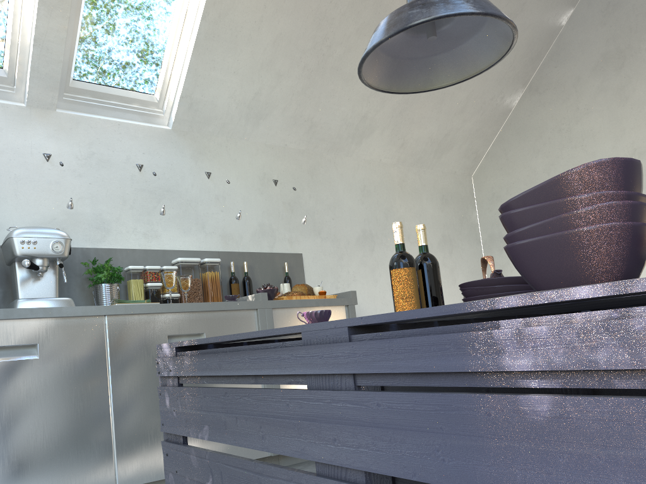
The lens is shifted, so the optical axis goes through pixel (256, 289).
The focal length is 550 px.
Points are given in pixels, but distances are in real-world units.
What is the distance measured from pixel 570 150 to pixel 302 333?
502 cm

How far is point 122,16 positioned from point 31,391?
2375 millimetres

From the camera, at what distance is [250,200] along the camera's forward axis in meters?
4.23

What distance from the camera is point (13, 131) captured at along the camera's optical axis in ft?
11.0

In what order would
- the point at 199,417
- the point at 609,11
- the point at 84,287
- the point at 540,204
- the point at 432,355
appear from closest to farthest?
1. the point at 432,355
2. the point at 540,204
3. the point at 199,417
4. the point at 84,287
5. the point at 609,11

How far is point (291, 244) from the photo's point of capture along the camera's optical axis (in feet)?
14.4

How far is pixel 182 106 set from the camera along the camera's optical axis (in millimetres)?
3869

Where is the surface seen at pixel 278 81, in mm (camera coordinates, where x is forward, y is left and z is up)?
(4080, -191, 1535)

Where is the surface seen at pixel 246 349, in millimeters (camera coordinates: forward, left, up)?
(1198, 18, -131)

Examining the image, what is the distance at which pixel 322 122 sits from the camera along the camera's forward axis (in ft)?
14.8

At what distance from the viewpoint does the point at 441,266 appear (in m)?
5.36

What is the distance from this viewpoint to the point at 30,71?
3.29 meters

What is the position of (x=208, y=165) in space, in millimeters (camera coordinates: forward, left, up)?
(4066, 332, 912)

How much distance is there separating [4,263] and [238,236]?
5.37 feet

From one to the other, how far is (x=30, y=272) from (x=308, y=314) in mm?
2063

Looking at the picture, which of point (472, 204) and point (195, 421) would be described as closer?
point (195, 421)

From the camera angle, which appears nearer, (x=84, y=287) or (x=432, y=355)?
(x=432, y=355)

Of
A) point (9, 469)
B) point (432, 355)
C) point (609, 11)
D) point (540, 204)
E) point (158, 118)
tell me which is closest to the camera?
point (432, 355)

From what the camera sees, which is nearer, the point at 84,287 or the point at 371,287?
the point at 84,287

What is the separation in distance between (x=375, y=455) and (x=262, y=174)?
12.0 ft

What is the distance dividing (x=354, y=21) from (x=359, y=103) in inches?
26.5

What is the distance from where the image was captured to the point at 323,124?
14.8 ft

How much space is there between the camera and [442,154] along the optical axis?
541 cm
